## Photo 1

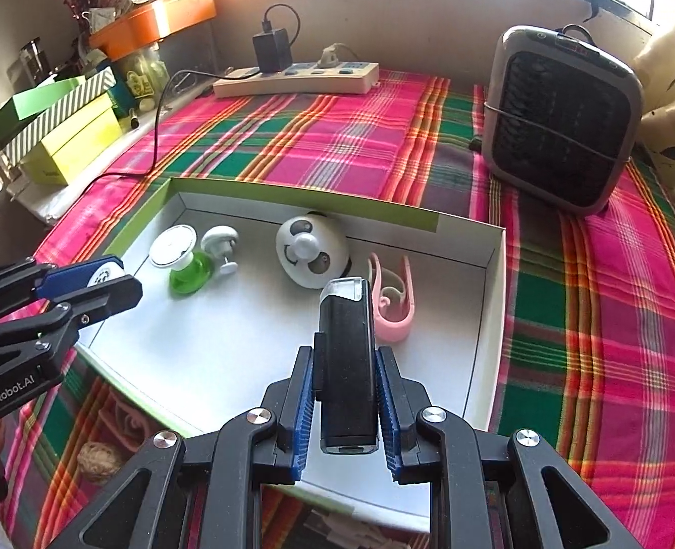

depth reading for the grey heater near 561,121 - 15.0 centimetres
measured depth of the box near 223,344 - 16.3 centimetres
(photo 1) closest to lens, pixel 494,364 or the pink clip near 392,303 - pixel 494,364
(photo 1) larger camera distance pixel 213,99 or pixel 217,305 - pixel 213,99
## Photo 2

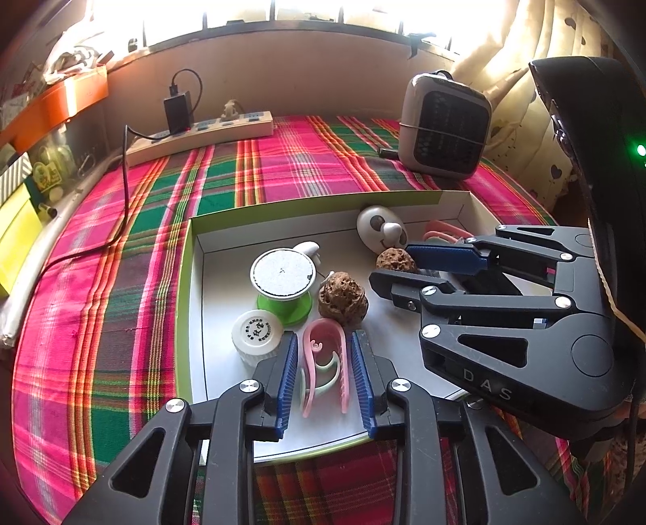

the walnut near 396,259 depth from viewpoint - 15.0 centimetres
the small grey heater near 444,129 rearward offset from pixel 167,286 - 7.7 centimetres
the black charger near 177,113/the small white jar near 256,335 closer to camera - the small white jar
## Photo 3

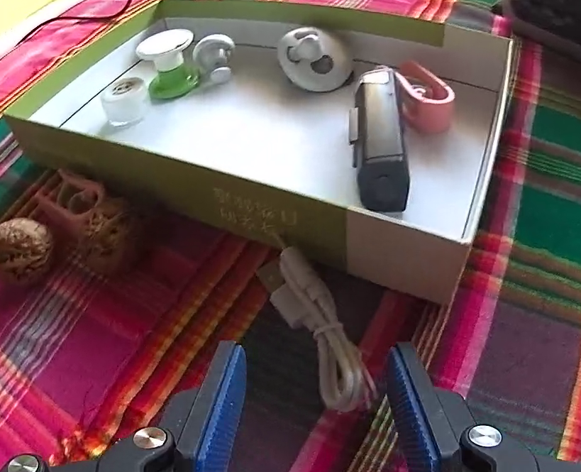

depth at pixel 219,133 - 21.4 centimetres
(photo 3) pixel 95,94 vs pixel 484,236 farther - pixel 95,94
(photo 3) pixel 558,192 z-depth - 17.0 centimetres
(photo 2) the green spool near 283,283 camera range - 12.2 centimetres
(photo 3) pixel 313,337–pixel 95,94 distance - 21.9 centimetres
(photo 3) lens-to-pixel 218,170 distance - 14.3 centimetres
